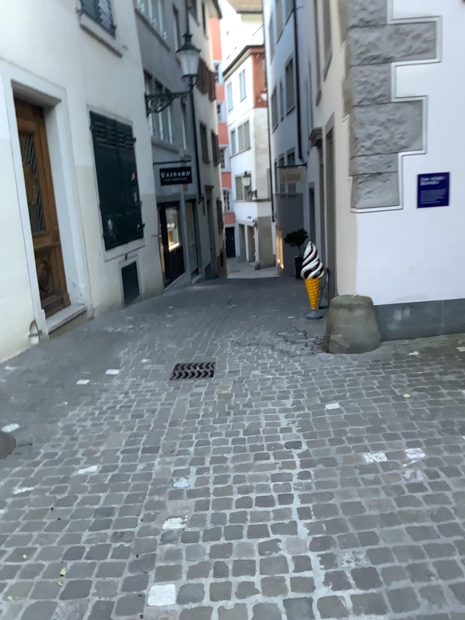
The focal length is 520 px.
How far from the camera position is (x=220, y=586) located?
1.82m

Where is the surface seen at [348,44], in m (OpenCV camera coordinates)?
(0.94, -2.16, 4.21)

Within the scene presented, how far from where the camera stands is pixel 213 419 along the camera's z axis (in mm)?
3321

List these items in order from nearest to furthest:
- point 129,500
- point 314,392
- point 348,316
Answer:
point 129,500
point 314,392
point 348,316

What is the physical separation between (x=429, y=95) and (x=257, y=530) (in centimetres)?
373

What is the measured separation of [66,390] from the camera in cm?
410

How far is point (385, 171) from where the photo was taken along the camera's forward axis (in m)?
4.42

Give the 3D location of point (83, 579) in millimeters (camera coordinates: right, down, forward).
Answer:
(-548, 989, 1922)

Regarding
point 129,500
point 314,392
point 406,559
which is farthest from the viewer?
point 314,392

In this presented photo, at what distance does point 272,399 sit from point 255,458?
862 mm

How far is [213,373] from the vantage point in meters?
4.30

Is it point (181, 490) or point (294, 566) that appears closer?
point (294, 566)

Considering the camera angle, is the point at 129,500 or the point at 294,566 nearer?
the point at 294,566

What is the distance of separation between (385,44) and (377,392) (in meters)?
2.79

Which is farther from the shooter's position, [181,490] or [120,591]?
[181,490]

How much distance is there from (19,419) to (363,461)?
90.0 inches

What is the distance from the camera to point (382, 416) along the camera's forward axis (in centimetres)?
305

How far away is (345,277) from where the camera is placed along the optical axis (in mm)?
4662

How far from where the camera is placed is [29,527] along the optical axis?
2.26m

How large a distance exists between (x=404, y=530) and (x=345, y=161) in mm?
3240

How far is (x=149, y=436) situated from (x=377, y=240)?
2626mm

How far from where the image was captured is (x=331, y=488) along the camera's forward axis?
92.5 inches

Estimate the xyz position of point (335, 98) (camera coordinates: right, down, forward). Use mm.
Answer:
(907, -1856, 4541)
